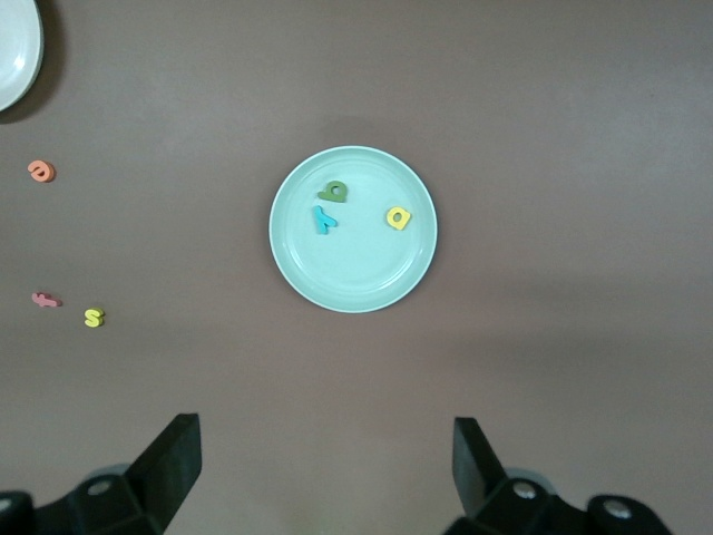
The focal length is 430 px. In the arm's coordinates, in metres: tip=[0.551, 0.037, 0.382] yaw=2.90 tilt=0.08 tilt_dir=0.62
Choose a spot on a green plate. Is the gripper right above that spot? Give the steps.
Green plate: pixel (357, 269)
Going straight down, the gripper lands at: (363, 263)
Error right in the image: about -0.008 m
Error up in the image: about -0.007 m
Image right, in the arm's axes = (cos(yaw), sin(yaw)) = (cos(2.90), sin(2.90)) = (-0.971, 0.239)
Image up, in the arm's axes = (-sin(yaw), cos(yaw)) = (-0.239, -0.971)
Move = error right * image right + error up * image up = -0.008 * (-0.971, 0.239) + (-0.007) * (-0.239, -0.971) = (0.009, 0.005) m
Goal = tip + move = (0.551, 0.037) + (0.009, 0.005) = (0.560, 0.042) m
Distance to move = sqrt(0.009^2 + 0.005^2) = 0.010 m
Lined up (within 0.02 m)? 0.010 < 0.02, so yes
